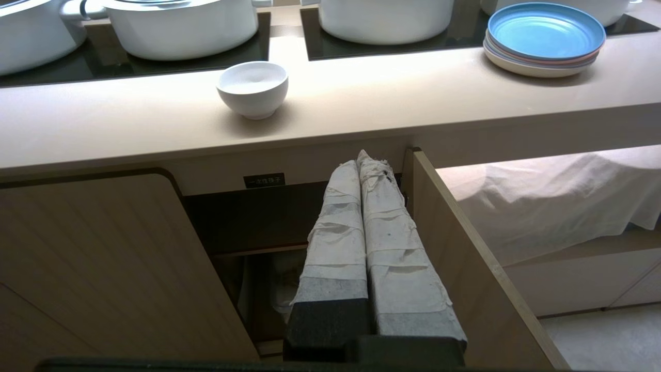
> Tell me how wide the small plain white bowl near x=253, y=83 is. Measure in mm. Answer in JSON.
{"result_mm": 103}
